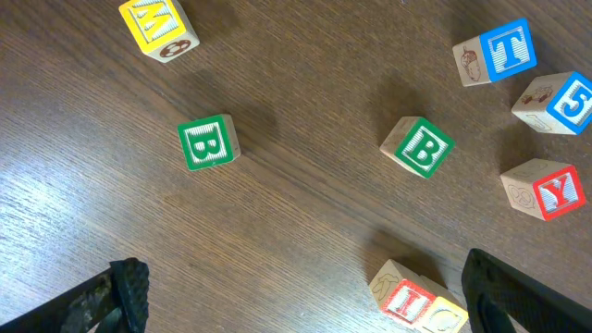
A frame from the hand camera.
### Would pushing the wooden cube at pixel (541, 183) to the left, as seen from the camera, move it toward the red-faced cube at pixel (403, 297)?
Yes

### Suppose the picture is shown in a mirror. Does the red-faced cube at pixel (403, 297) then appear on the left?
Yes

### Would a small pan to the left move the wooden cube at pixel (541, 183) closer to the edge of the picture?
Yes

